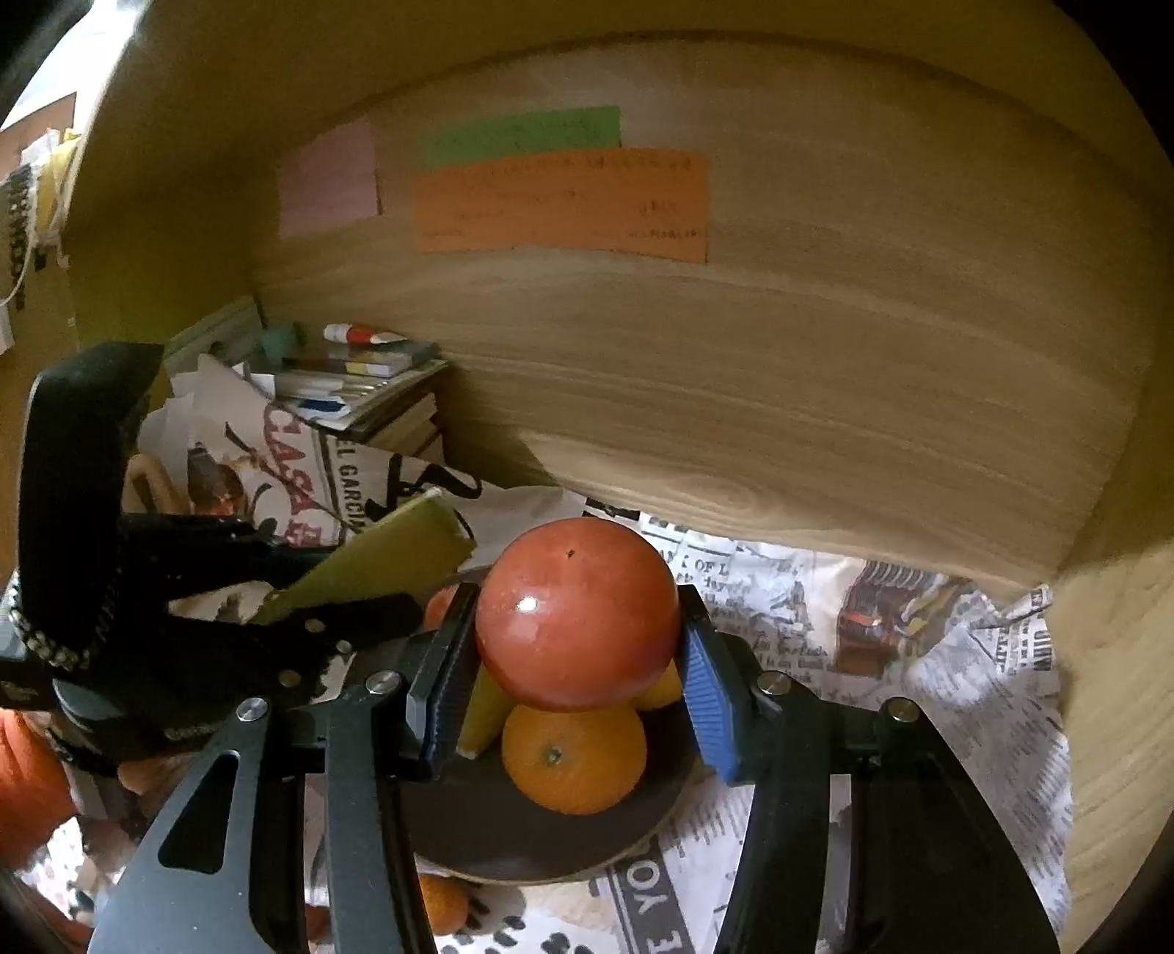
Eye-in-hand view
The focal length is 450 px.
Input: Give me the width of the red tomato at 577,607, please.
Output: 48mm
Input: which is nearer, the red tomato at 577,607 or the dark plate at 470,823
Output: The red tomato
